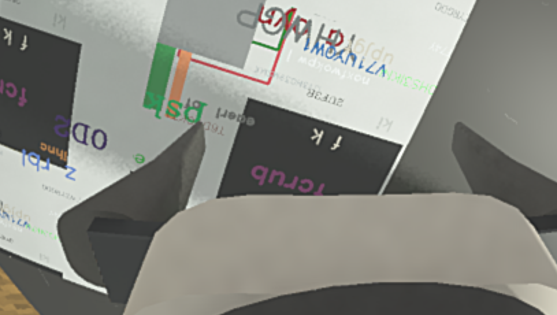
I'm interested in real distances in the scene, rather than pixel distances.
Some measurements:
[INFO] the spot at pixel 30,95 / the spot at pixel 167,62 distance: 7.8 centimetres.
[INFO] the spot at pixel 3,66 z distance from camera: 20.7 centimetres.
[INFO] depth of the spot at pixel 497,85: 20.3 centimetres.
